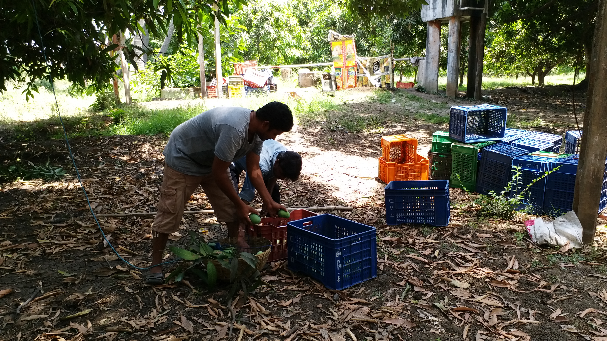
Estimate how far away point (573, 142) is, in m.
6.07
